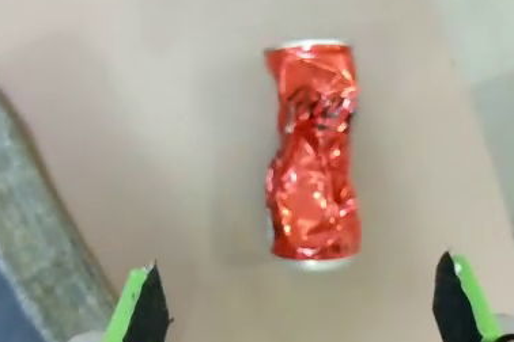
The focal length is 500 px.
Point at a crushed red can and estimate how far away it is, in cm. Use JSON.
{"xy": [309, 189], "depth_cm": 26.6}
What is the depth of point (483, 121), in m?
1.242
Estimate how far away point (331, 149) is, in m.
0.265
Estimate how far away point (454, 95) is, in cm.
31.3
